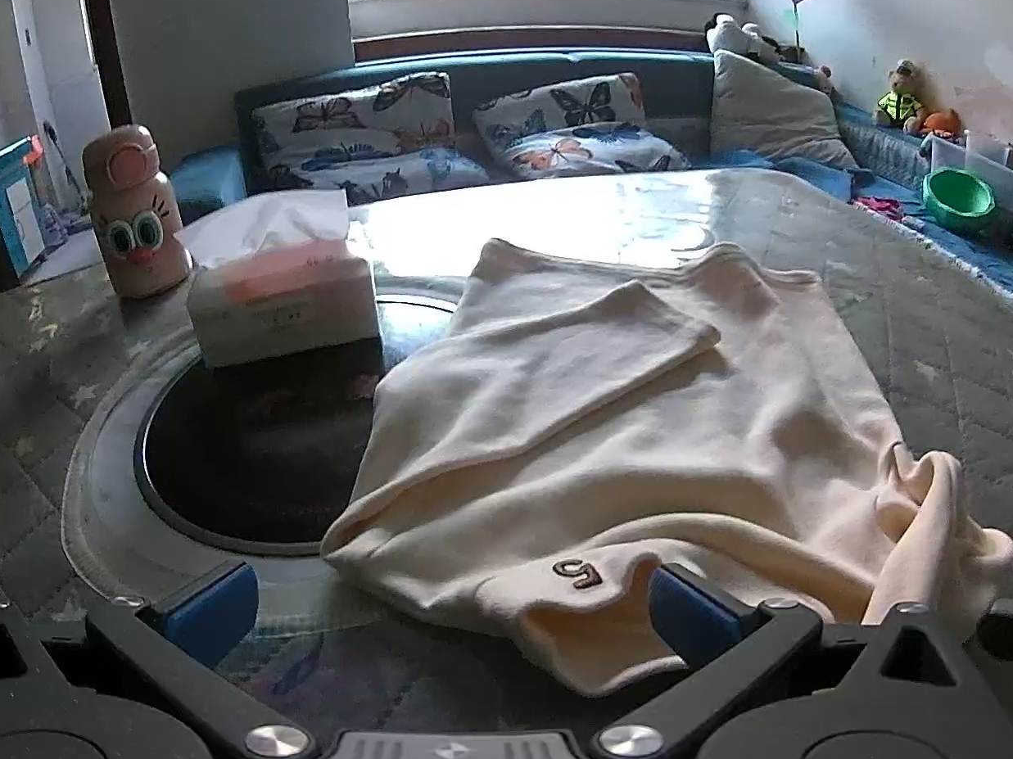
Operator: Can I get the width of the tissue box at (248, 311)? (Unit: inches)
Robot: The real width of the tissue box at (248, 311) is roughly 2.4in.
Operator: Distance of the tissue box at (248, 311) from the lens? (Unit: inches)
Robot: The tissue box at (248, 311) appears at a camera distance of 14.5in.
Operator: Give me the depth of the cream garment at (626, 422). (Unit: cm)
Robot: From the lens, the cream garment at (626, 422) is about 30.1cm away.
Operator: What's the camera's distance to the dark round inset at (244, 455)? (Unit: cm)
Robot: Measured from the camera, the dark round inset at (244, 455) is 31.6cm away.
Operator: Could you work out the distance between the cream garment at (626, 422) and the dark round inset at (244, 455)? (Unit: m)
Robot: Between the cream garment at (626, 422) and the dark round inset at (244, 455), the distance is 0.201m.
